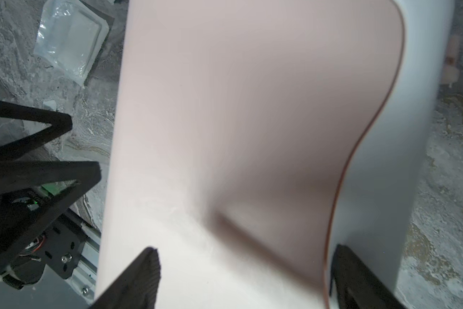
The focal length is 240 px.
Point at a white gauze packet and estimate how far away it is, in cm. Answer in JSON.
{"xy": [72, 30], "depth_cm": 33.2}
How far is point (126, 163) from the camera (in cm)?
13.0
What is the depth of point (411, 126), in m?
0.092
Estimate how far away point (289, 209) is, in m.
0.104
